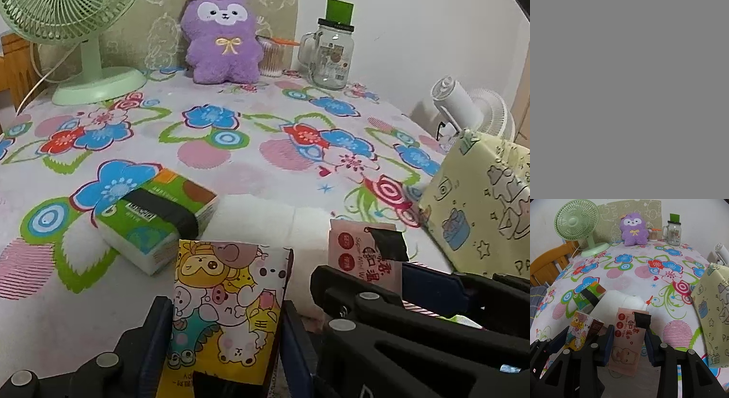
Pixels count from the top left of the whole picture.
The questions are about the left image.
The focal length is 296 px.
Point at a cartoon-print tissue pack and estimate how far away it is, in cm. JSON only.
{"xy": [226, 325], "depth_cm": 10.5}
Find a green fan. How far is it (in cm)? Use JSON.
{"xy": [74, 4], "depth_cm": 26.6}
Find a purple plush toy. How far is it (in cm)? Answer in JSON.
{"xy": [221, 37], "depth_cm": 42.7}
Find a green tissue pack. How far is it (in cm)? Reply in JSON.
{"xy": [156, 224], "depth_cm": 18.2}
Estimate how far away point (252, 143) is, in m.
0.311
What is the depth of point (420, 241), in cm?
21.5
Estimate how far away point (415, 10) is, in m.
0.494
